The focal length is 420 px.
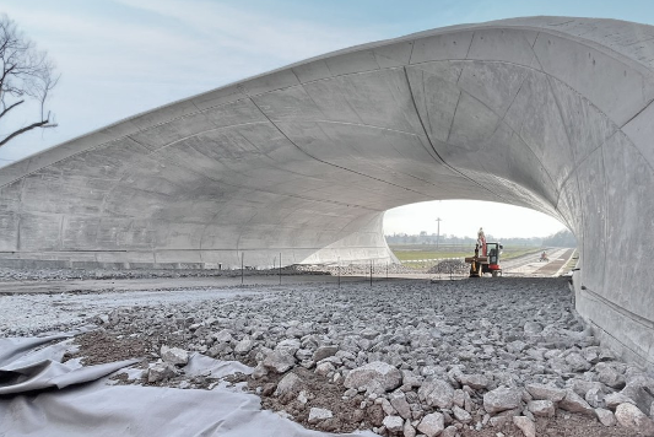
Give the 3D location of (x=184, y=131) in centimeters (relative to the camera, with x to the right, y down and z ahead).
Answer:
(-396, -237, 1252)

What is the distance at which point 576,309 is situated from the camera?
5.08 m

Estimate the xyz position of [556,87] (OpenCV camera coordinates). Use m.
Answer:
(2.52, -1.40, 4.53)

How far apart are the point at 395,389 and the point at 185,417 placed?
52.0 inches

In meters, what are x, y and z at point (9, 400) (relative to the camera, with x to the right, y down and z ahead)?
(-2.35, 1.38, 3.20)

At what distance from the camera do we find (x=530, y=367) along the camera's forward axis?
2.83 meters

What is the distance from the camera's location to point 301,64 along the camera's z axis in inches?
378

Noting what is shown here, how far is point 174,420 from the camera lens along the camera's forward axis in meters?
2.52

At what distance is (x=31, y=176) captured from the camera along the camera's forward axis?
13217 mm

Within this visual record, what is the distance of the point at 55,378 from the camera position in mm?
3166

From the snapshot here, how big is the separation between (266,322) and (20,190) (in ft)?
39.8

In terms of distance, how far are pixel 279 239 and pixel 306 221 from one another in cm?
157

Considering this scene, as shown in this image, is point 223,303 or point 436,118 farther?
point 436,118

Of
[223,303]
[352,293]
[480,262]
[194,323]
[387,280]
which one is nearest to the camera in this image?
[194,323]

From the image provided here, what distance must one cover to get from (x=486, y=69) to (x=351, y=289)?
510cm

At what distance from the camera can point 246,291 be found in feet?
29.5

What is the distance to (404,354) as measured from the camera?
3.24 metres

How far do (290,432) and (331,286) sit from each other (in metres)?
7.98

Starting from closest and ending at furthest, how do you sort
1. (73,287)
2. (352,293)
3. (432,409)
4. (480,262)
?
(432,409)
(352,293)
(73,287)
(480,262)

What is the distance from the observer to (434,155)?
10.8 m

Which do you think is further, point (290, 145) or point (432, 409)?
point (290, 145)

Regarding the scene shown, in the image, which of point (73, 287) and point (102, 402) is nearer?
point (102, 402)

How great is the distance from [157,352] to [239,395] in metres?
1.45
